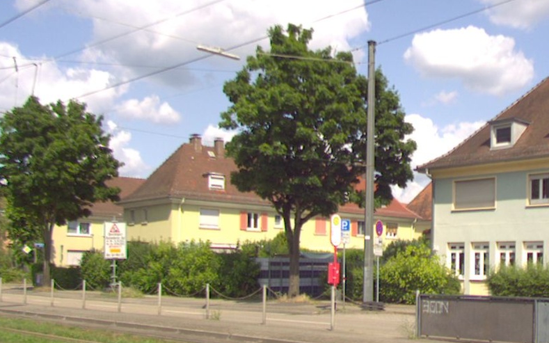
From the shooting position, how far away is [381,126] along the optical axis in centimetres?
3008

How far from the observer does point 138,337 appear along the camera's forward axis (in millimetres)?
17506

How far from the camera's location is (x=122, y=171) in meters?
50.4

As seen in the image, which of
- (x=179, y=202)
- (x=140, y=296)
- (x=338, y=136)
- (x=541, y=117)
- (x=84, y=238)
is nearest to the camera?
(x=338, y=136)

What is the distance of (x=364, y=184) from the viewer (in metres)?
28.5

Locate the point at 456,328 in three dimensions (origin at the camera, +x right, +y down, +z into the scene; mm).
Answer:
(3362, 2802, 12357)

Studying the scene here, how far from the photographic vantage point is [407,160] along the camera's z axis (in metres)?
29.6

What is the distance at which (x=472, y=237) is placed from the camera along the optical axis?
101 ft

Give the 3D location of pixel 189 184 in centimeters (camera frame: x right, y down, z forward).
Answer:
(-618, 105, 5448)

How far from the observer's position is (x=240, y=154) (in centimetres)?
3236

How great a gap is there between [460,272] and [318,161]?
885 centimetres

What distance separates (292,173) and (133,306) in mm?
13575

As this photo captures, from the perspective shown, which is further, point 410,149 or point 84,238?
point 84,238

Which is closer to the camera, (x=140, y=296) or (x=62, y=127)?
(x=140, y=296)

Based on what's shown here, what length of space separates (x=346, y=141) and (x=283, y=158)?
2556 millimetres

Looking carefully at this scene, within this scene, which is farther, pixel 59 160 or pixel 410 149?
pixel 59 160

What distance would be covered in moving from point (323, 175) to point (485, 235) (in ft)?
25.6

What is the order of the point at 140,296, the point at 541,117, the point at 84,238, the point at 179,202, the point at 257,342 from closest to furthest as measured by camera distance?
the point at 257,342
the point at 541,117
the point at 140,296
the point at 179,202
the point at 84,238

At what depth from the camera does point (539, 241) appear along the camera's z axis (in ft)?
91.9

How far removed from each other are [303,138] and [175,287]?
1423 centimetres

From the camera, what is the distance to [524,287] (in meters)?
24.0

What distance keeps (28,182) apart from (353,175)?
2588cm

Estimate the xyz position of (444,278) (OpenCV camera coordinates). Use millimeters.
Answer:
(7126, 4305, 28227)
